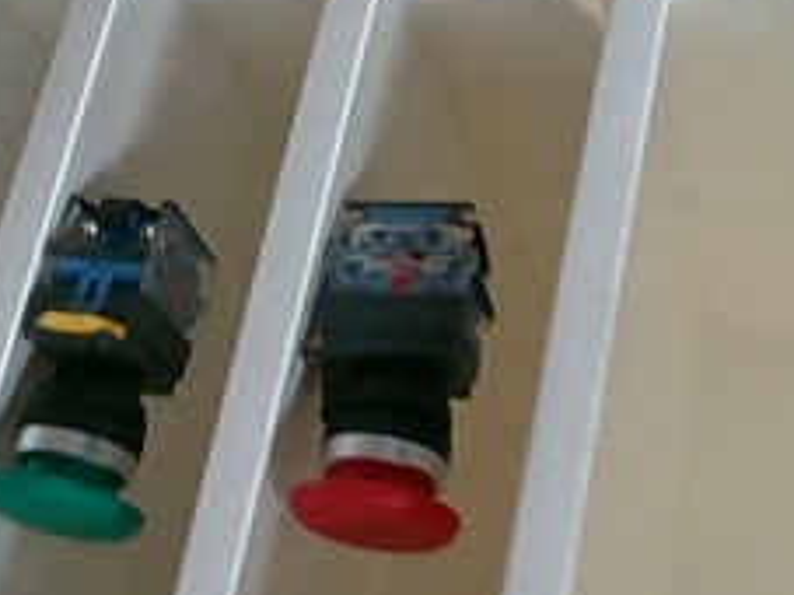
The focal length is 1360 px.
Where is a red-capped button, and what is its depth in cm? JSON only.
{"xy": [369, 498], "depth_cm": 28.7}
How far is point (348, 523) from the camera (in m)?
0.291
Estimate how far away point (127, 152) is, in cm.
34.0
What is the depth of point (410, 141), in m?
0.343
